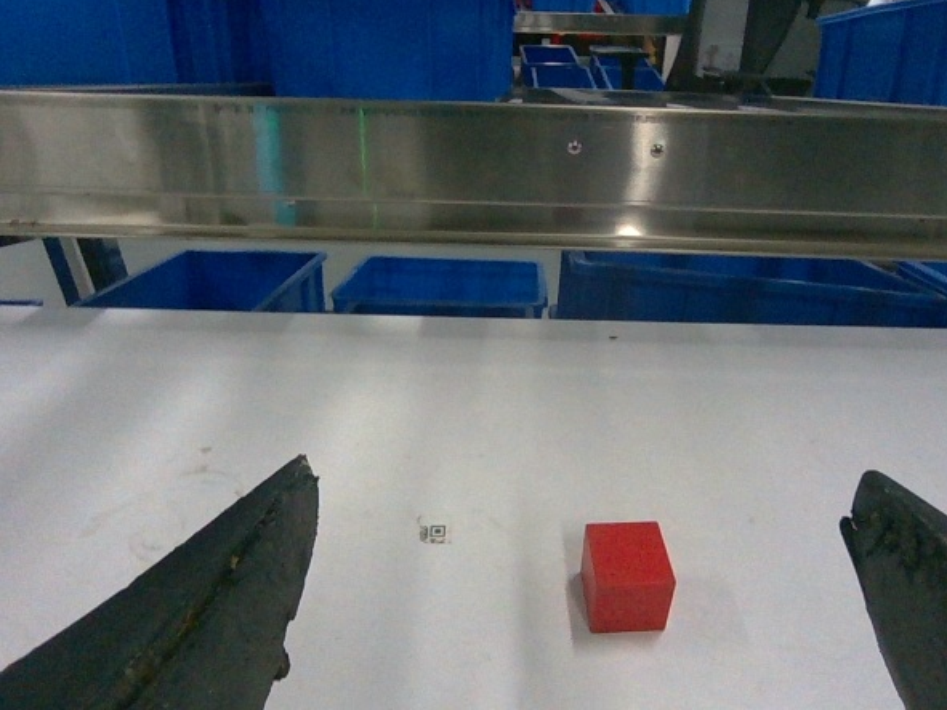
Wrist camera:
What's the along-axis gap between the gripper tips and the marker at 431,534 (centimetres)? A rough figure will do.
About 17 centimetres
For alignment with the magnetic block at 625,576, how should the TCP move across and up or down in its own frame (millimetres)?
Right by 33 millimetres; down by 160 millimetres
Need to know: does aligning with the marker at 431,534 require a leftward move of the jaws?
Yes
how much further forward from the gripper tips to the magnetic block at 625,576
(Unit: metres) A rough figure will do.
About 0.12 metres
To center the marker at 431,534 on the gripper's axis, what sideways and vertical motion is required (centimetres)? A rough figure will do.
Left by 6 centimetres; down by 19 centimetres
